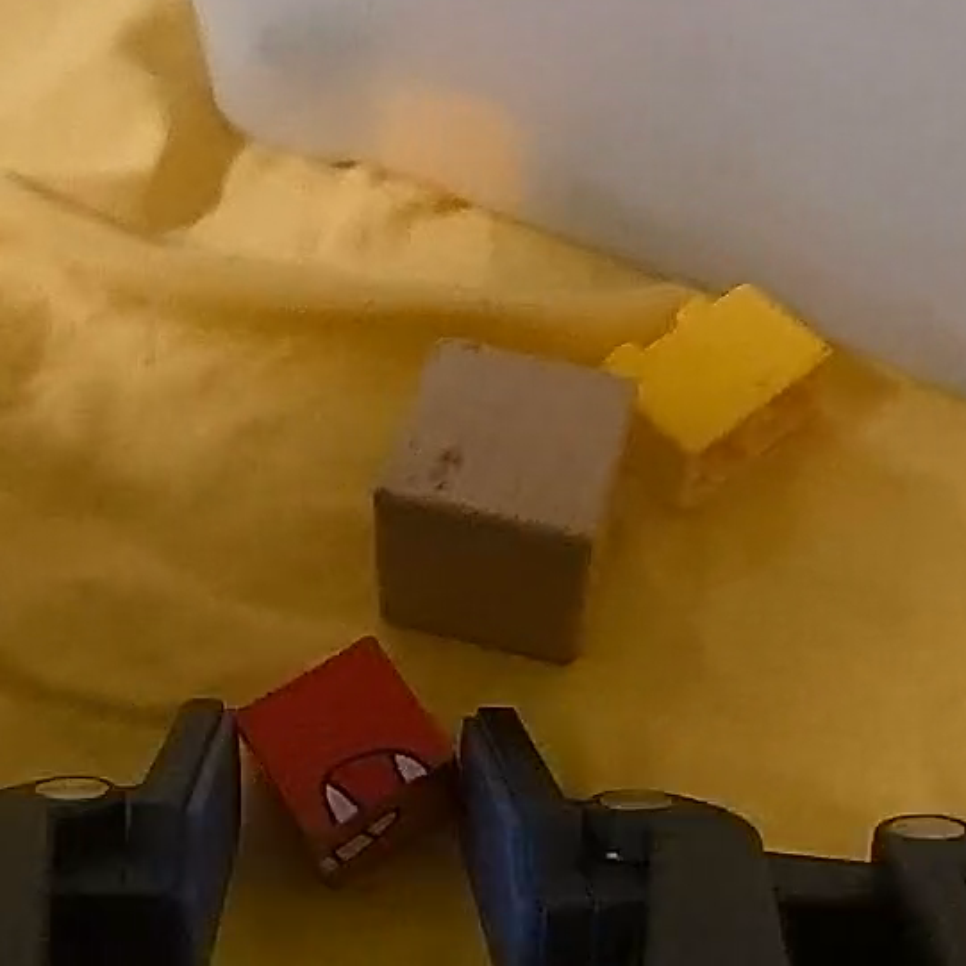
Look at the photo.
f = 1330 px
- To guide a person at the camera from the small red cube @ column 347, row 777 to the brown wooden cube @ column 502, row 500, do I say go right or left?
- right
- Along the camera's left-right direction, which way would the small red cube @ column 347, row 777 have to move to get farther from the yellow brick @ column 720, row 390: right or left?
- left
- Which half of the photo should I crop off to keep the yellow brick @ column 720, row 390, left or right?
- left
